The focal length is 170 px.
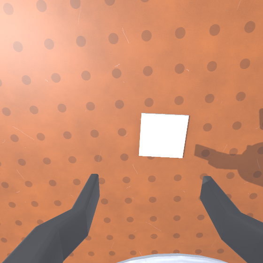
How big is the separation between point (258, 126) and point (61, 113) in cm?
27.7

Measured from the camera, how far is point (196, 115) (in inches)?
9.42

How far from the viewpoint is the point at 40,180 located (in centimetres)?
28.2

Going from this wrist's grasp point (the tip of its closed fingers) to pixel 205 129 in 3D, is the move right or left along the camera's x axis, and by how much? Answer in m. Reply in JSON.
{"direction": "right", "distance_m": 0.093}

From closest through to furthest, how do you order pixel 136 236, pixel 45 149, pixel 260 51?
1. pixel 260 51
2. pixel 45 149
3. pixel 136 236

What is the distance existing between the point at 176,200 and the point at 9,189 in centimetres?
28.0

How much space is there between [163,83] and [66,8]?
0.146 meters

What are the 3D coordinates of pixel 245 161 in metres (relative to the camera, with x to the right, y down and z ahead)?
(0.172, 0.045, 0.259)

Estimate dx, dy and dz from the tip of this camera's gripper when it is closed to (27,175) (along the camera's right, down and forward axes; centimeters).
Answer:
(-17.9, 3.6, 17.1)

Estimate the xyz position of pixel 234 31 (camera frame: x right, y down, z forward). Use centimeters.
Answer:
(12.2, -11.9, 20.6)

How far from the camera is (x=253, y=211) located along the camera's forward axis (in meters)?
0.289

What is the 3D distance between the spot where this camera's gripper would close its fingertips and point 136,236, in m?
0.258

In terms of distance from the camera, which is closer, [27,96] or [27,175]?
[27,96]

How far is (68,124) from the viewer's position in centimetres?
24.9

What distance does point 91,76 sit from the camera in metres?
0.227

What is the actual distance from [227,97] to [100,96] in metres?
0.170

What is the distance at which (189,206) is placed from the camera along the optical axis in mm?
289

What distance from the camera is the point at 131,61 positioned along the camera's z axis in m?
0.219

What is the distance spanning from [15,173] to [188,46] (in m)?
0.316

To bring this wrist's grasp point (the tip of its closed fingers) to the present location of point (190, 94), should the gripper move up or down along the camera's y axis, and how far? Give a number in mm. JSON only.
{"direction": "up", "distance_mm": 84}

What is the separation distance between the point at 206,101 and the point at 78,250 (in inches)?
13.79

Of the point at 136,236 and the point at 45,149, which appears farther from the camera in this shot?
the point at 136,236

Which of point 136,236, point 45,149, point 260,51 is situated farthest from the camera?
point 136,236

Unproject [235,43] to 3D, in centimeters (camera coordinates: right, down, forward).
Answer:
(12.6, -10.7, 20.9)

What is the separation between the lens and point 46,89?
0.234 meters

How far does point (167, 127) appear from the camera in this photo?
242 mm

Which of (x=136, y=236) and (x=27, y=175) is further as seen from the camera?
(x=136, y=236)
